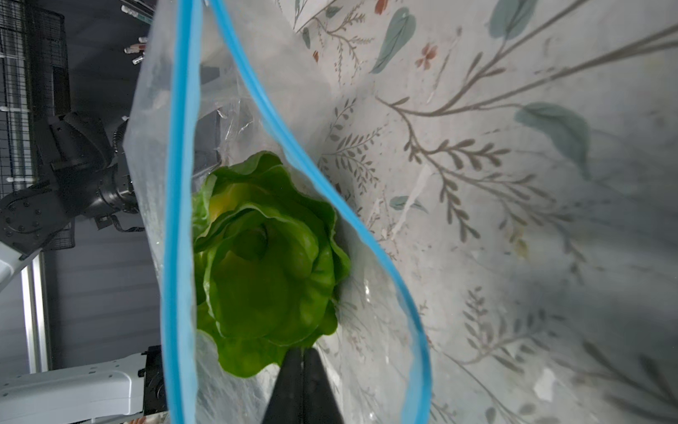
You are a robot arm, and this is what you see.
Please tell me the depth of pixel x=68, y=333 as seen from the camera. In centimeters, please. Pixel x=68, y=333 sits about 56.0 cm away.
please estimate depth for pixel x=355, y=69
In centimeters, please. 17.6 cm or so.
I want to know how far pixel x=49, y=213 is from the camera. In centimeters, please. It's roughly 28.5 cm from the lens.
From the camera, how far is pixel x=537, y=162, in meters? Around 0.098 m.
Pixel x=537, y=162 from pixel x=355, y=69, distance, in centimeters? Around 11.6 cm, point to point.
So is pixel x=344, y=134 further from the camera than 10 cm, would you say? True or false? True
